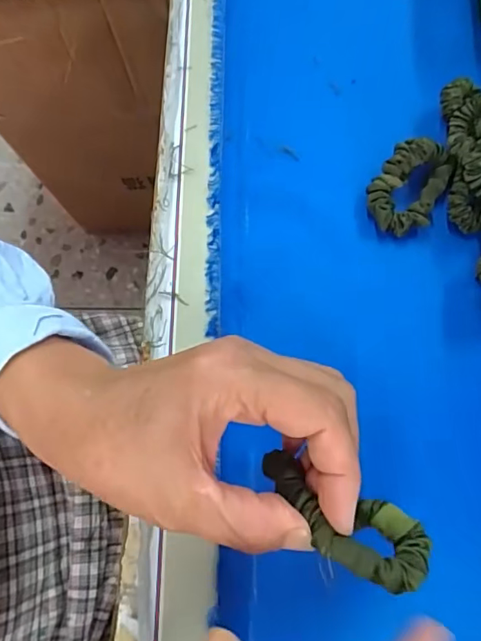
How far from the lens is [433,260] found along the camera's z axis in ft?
1.045

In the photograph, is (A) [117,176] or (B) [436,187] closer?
(B) [436,187]

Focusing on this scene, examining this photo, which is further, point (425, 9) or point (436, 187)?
point (425, 9)

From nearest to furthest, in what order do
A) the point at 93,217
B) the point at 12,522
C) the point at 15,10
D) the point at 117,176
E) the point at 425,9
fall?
the point at 12,522 → the point at 425,9 → the point at 15,10 → the point at 117,176 → the point at 93,217

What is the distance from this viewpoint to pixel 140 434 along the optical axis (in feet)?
0.604

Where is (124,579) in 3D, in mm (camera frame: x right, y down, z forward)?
(-65, 145, 285)

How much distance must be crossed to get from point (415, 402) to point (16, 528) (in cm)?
27.6

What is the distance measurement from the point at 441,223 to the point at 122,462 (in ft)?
0.818

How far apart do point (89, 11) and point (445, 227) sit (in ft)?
1.494

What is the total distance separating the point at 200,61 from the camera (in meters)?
0.363

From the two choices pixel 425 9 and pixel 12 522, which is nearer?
pixel 12 522

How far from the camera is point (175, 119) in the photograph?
34.9 cm

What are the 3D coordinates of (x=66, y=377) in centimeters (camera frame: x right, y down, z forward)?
(-7.4, 2.4, 21.5)

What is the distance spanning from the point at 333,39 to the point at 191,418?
0.336 metres

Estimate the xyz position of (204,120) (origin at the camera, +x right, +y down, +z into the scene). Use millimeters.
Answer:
(-26, -146, 353)

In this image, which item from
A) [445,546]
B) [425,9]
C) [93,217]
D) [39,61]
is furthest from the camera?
[93,217]

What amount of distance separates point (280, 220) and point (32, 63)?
469 mm

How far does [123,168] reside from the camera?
83.7 cm

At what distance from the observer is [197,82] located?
36.3cm

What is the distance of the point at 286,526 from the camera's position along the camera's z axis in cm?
18.5

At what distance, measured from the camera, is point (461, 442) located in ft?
1.013

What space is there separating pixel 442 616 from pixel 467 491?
7.1 centimetres

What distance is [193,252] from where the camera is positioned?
0.330 meters
